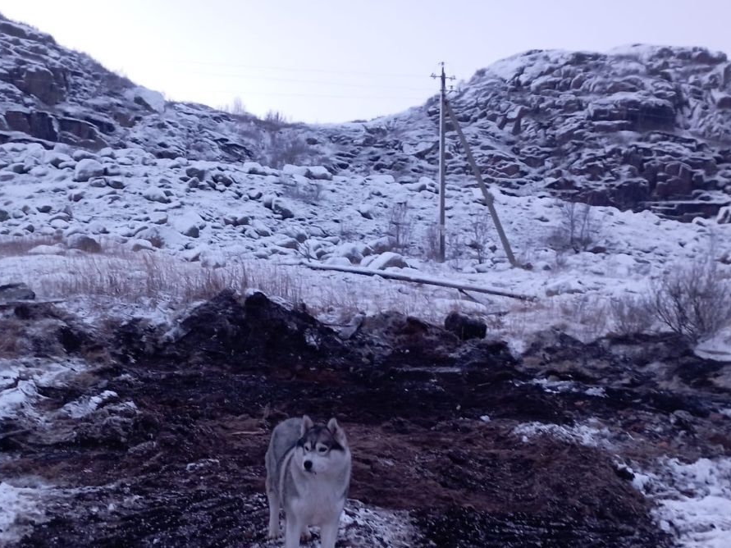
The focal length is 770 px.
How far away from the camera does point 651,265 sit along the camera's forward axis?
26.8 meters

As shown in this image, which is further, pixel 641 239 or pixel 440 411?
pixel 641 239

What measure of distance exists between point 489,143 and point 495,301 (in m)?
33.6

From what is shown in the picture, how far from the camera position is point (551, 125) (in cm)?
4884

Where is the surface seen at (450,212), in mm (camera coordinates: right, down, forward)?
(3498, -2537, 31980)

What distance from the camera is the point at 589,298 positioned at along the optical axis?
1623cm

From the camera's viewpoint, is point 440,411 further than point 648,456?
Yes

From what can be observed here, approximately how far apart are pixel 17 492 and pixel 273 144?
42.4 metres

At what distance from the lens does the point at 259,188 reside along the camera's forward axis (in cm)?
2956

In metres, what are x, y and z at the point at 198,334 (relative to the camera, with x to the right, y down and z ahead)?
(-2.32, 0.84, 10.61)

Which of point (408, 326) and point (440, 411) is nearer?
point (440, 411)

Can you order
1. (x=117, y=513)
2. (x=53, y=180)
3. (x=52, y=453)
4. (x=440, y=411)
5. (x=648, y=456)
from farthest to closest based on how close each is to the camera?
(x=53, y=180), (x=440, y=411), (x=648, y=456), (x=52, y=453), (x=117, y=513)

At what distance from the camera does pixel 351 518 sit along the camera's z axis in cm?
519

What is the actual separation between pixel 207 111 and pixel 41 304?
40.4 meters

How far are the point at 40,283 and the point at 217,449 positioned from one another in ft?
22.6

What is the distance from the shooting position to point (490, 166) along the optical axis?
1796 inches

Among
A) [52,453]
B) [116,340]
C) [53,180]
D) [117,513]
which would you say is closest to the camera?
[117,513]

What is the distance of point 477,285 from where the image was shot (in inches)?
699

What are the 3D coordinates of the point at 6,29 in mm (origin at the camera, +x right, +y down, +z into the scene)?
(-21310, -14561, 44834)

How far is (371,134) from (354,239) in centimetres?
2480

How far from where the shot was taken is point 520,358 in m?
11.2

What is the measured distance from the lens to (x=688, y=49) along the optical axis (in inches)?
2149

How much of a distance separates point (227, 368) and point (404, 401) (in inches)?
93.0
